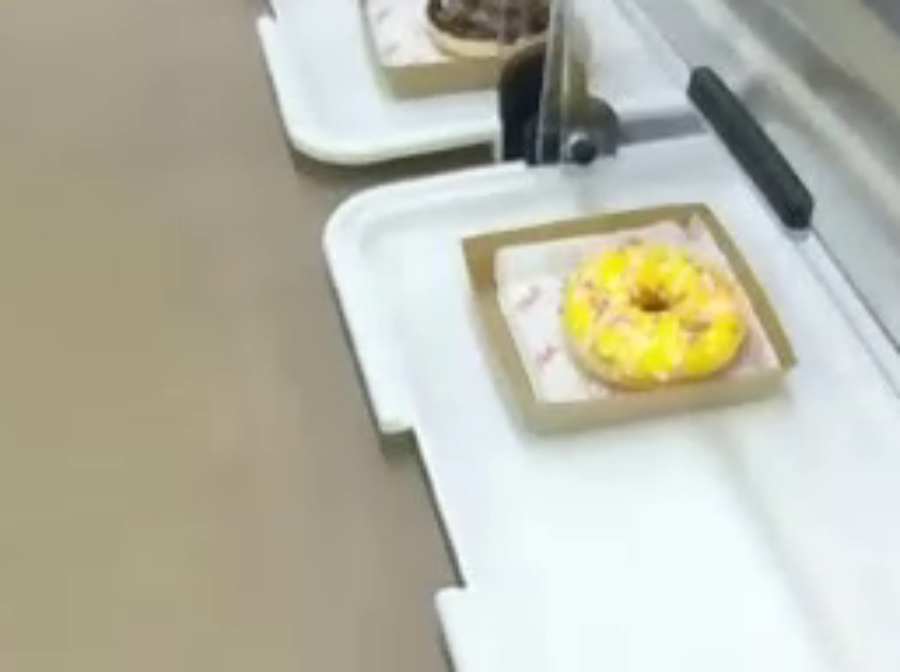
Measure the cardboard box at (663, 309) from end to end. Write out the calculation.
Actual span ≈ 14.8 cm
Edge pixels: (484, 340), (764, 293)
Span in pixels = √((764 − 484)² + (340 − 293)²) = 284 px
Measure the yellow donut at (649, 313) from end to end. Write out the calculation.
Actual span ≈ 9.1 cm
Edge pixels: (565, 315), (744, 315)
Span in pixels = 744 − 565 = 179 px
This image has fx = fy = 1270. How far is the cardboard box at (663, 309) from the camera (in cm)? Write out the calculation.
Distance = focal length × actual span ÷ span in pixels = 1270 × 14.8 ÷ 284 = 66.2 cm
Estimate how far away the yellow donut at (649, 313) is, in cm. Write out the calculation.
Distance = focal length × actual span ÷ span in pixels = 1270 × 9.1 ÷ 179 = 64.6 cm
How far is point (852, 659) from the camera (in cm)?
51.5
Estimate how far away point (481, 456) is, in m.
0.608
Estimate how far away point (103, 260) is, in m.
0.738
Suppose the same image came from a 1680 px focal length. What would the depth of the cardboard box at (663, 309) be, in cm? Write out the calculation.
Distance = focal length × actual span ÷ span in pixels = 1680 × 14.8 ÷ 284 = 87.5 cm
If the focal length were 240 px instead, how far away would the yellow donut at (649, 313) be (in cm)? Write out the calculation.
Distance = focal length × actual span ÷ span in pixels = 240 × 9.1 ÷ 179 = 12.2 cm
